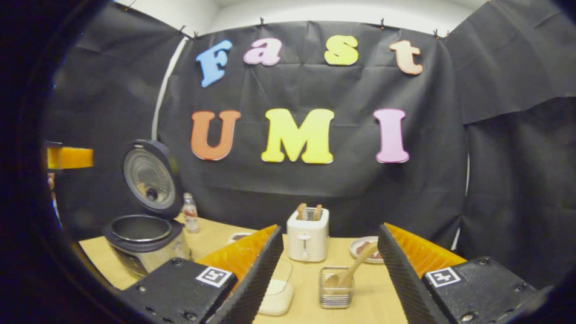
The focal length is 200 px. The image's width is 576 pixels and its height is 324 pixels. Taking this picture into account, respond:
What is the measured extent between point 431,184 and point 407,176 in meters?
0.142

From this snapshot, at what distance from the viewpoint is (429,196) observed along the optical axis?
30.06 inches

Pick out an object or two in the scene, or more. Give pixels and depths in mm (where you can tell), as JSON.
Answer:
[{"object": "white toaster", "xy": [308, 237], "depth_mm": 548}, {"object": "small bottle", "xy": [190, 212], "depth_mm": 725}, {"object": "white rice container", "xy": [275, 294]}, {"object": "wooden spoon", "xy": [355, 266]}, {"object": "wire chopstick holder", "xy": [336, 291]}, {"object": "cooker", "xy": [145, 237]}]

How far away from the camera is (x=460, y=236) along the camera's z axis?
0.674m

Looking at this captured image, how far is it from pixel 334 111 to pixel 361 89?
208mm

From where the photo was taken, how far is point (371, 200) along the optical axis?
846mm

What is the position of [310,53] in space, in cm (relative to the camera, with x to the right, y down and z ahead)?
(9.9, -72.1, 97.9)

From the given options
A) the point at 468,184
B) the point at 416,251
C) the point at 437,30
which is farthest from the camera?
the point at 437,30

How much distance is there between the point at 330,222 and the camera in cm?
89.0

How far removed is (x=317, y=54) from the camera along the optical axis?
38.24 inches

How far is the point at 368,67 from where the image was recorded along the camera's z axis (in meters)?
0.897

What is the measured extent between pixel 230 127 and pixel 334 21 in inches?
40.80

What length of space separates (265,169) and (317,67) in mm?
696

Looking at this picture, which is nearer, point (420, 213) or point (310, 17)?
point (420, 213)

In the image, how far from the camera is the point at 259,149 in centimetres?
99.5

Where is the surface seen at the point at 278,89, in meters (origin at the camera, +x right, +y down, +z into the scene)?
(-0.067, -0.444, 1.004)

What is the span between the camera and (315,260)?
550 millimetres

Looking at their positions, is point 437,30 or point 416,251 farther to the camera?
point 437,30
